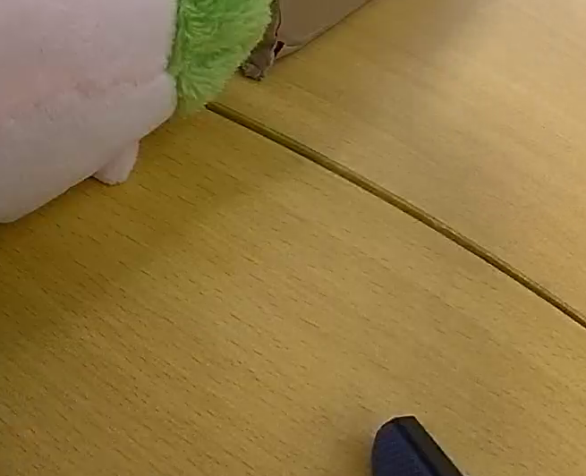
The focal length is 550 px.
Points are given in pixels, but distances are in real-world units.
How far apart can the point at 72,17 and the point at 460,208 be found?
0.124m

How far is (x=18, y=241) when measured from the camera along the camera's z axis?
12.9 centimetres

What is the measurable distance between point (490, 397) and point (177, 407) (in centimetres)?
7.8

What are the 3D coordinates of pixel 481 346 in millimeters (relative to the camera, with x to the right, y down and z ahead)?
(51, 27, 138)

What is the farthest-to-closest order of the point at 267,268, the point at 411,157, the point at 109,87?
1. the point at 411,157
2. the point at 267,268
3. the point at 109,87

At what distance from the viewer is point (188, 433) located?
0.108m

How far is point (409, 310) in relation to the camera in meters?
0.141

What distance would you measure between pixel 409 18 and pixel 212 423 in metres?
0.217

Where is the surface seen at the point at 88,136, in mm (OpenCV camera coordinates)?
(-44, -23, 114)

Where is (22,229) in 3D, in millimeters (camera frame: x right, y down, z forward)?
(-70, -3, 133)

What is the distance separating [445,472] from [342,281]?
0.061 meters

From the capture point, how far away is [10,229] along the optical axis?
0.432 ft

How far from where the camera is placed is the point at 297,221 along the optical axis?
0.151 metres

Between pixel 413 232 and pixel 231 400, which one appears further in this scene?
pixel 413 232

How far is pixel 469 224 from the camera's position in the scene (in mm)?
166

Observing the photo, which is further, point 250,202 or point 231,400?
point 250,202

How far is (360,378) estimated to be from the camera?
12.5 cm

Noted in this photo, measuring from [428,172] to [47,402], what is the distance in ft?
0.432

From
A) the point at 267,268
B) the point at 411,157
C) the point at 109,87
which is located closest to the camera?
the point at 109,87

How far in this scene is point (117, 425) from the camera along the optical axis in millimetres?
105

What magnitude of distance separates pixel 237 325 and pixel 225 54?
0.066m

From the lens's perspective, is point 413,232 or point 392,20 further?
point 392,20

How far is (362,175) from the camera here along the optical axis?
168 mm
